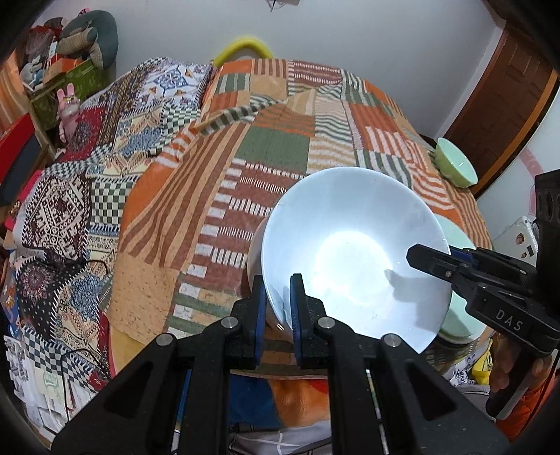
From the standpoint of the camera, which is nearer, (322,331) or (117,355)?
(322,331)

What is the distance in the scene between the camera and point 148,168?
316 mm

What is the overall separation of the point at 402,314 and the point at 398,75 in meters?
1.89

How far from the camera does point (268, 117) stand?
1.238 feet

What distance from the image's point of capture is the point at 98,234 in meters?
0.34

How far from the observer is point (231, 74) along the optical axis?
533 millimetres

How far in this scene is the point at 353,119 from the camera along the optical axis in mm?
444

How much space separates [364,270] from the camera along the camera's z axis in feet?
0.54

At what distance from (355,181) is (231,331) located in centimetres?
13.9

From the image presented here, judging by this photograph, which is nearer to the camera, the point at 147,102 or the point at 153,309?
the point at 153,309

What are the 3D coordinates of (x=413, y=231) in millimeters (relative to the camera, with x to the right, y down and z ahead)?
(111, 5, 154)

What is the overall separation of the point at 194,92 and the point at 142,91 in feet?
0.52

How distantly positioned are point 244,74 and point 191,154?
1.316ft

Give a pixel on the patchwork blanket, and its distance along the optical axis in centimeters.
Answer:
(273, 147), 32.5 centimeters

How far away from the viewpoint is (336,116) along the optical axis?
434 millimetres

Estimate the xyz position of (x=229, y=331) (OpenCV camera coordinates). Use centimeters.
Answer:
(-1.9, 3.9, 7.2)

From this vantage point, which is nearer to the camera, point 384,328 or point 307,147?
point 384,328

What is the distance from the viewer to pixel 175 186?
281 millimetres
